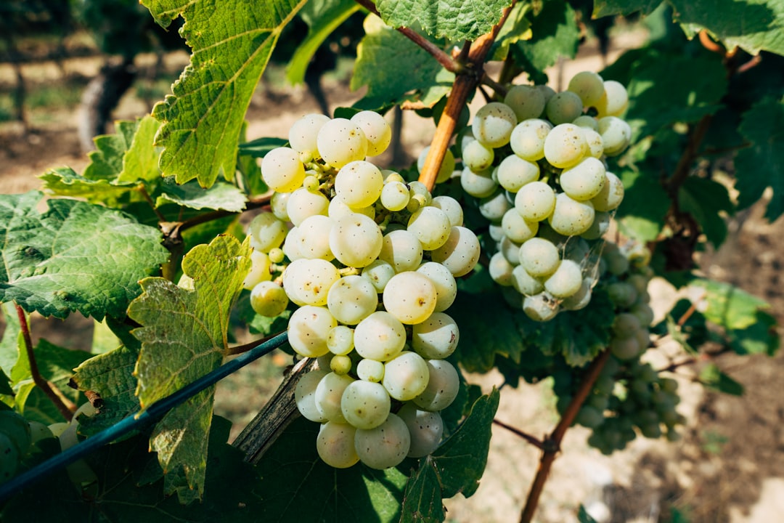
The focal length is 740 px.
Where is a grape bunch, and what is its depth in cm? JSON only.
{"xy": [361, 287], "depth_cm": 21.7}
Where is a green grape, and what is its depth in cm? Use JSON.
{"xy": [383, 444], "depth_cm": 21.3}
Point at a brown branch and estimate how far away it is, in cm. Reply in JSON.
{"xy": [36, 374], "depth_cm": 25.5}
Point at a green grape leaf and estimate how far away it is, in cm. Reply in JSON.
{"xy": [186, 351], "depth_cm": 21.9}
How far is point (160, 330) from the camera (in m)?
0.21
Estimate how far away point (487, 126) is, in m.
0.26
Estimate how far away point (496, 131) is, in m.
0.26
